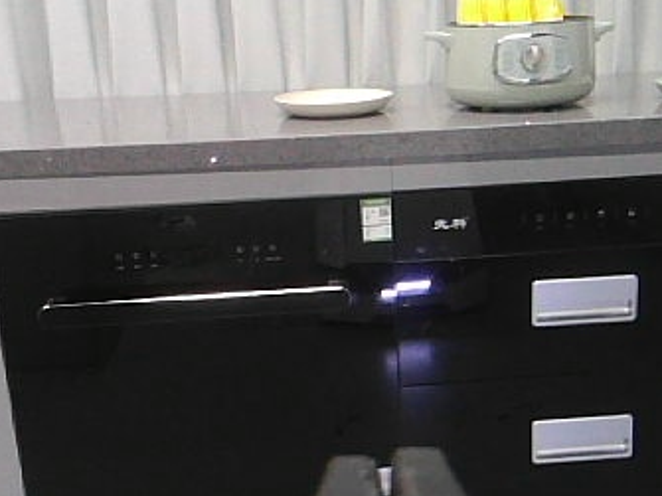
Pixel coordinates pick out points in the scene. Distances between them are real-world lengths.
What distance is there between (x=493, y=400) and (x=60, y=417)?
0.67 m

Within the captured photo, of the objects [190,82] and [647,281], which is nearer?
[647,281]

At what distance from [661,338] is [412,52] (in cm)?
81.7

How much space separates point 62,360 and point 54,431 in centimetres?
12.0

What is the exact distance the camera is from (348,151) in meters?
1.42

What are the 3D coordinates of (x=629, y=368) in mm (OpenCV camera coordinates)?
(472, 192, 1534)

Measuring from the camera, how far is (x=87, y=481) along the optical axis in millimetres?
1550

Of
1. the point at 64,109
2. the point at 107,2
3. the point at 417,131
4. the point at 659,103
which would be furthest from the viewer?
the point at 107,2

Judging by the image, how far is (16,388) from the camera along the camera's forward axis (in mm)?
1492

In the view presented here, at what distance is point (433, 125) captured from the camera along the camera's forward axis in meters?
1.45

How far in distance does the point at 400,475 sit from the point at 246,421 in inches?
57.09

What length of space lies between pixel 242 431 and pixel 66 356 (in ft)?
0.94

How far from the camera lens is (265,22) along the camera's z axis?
1993mm

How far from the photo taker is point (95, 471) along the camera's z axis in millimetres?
1546

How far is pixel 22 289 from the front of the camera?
1452 millimetres

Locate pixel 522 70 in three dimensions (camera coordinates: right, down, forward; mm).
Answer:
(289, -268, 1479)

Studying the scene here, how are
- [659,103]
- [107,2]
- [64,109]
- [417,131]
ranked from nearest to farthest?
[417,131]
[659,103]
[64,109]
[107,2]

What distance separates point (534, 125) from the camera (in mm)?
1413

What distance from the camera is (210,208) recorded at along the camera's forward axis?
1441 millimetres

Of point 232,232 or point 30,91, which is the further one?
point 30,91

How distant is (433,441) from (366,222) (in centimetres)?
38.0

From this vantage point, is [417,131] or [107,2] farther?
[107,2]

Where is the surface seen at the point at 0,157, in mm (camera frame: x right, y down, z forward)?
(-460, -126, 1410)
